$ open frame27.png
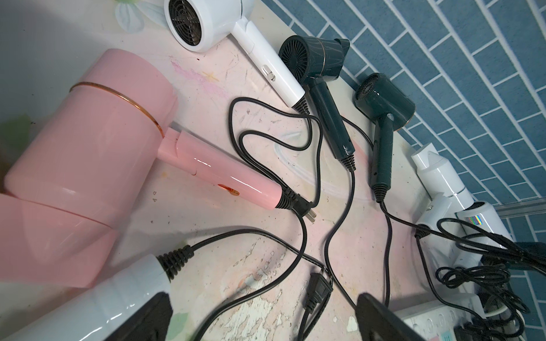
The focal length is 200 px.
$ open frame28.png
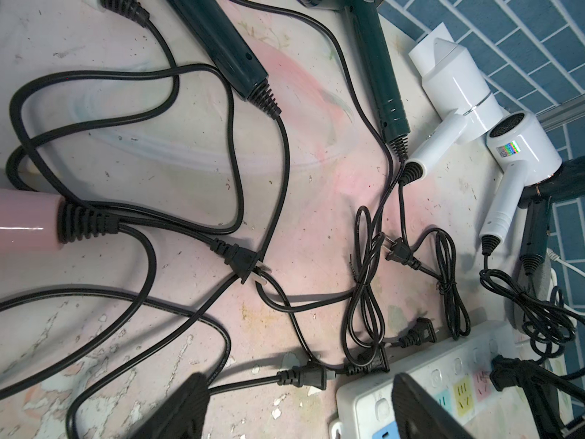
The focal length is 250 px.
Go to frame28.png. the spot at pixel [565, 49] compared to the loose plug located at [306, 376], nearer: loose plug located at [306, 376]
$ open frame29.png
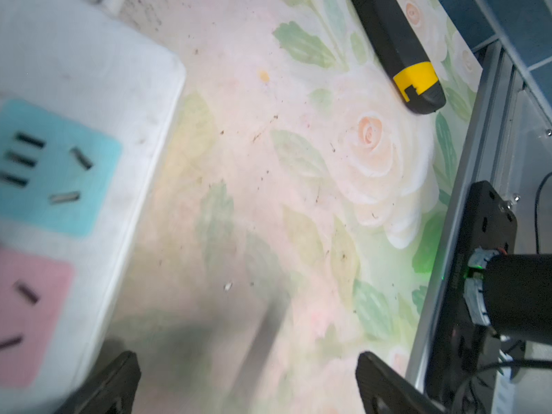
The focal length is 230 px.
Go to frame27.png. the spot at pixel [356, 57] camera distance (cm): 45.0
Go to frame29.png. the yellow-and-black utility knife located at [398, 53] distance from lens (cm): 20.7
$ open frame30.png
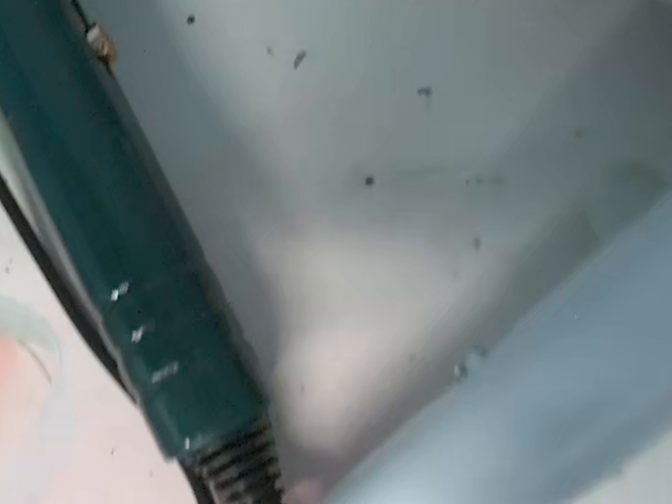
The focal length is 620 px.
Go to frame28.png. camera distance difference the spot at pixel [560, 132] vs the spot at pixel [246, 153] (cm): 32.3
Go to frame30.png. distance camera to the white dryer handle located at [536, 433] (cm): 13.4
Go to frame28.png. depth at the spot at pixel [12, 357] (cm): 14.4
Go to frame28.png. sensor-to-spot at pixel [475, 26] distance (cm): 40.4
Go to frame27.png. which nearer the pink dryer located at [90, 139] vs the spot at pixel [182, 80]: pink dryer located at [90, 139]
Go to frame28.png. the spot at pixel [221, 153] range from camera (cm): 22.5
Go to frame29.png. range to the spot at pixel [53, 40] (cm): 7.3
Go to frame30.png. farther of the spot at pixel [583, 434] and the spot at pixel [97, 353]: spot at pixel [97, 353]
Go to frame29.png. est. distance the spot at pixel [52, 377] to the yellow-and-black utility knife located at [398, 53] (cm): 27.2
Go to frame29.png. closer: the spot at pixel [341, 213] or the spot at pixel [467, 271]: spot at pixel [341, 213]
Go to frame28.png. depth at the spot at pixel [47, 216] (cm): 14.2
